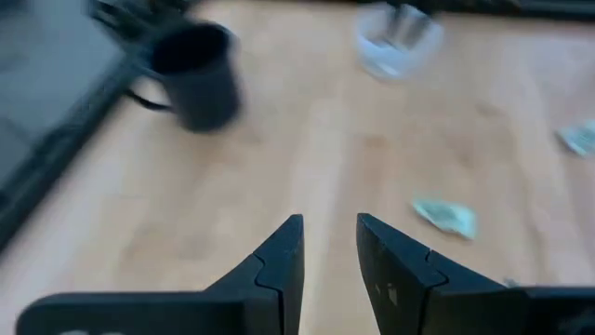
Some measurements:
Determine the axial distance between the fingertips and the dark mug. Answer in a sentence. For the fingertips to be even with the dark mug, the arm must advance 0.284 metres.
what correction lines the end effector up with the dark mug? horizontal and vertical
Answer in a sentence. In the plane perpendicular to the gripper's axis, the tool must move to align with the dark mug by 0.149 metres to the left and 0.057 metres up.
